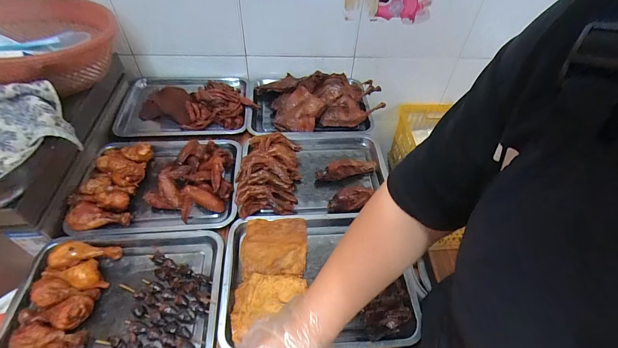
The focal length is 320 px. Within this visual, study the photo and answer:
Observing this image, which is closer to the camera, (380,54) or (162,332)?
(162,332)

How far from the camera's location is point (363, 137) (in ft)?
2.861

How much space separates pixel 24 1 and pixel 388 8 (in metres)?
0.879

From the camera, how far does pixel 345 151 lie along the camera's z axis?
85.0cm

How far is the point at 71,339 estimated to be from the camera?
513mm

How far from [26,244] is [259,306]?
1.585 ft

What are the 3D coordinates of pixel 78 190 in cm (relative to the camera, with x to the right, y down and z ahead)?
(-48.7, 3.5, 67.9)

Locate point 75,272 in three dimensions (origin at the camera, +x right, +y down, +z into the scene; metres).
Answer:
(-0.409, 0.172, 0.563)

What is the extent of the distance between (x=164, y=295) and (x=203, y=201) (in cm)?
19.2

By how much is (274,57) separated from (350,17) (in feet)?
0.804

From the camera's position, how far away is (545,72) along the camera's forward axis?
21.4cm

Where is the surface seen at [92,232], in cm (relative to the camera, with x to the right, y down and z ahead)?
(-43.0, 11.7, 63.7)

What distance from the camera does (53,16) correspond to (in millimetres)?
771

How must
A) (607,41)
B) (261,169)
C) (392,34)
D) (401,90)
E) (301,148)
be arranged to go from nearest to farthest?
(607,41) → (261,169) → (301,148) → (392,34) → (401,90)

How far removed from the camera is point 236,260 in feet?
2.064

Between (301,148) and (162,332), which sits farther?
(301,148)

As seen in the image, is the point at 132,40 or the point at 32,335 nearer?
the point at 32,335

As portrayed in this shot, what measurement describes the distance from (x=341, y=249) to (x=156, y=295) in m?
0.376

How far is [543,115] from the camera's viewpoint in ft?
0.702

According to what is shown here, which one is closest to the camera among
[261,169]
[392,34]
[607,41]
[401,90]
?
[607,41]

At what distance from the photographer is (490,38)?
1.028m

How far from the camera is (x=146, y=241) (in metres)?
0.640

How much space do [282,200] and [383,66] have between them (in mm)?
547
